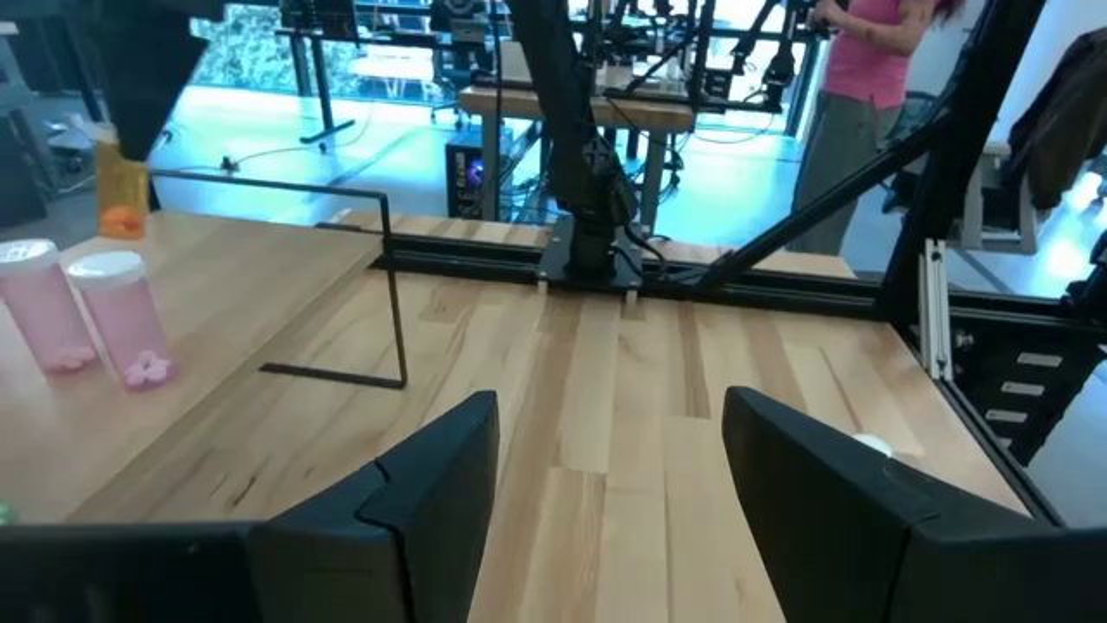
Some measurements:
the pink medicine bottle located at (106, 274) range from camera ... 0.236 meters
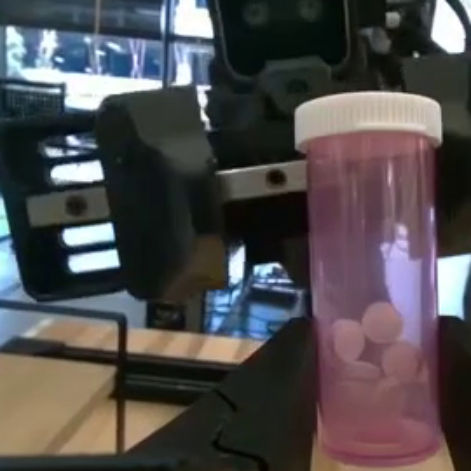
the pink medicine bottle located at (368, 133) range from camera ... 0.098 meters
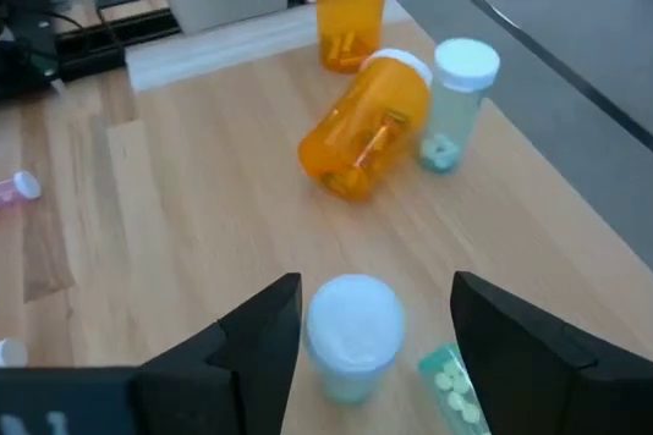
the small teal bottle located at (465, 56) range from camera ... 0.161 meters
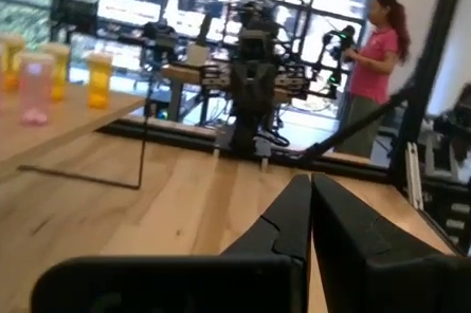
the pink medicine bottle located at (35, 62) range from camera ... 0.290 meters
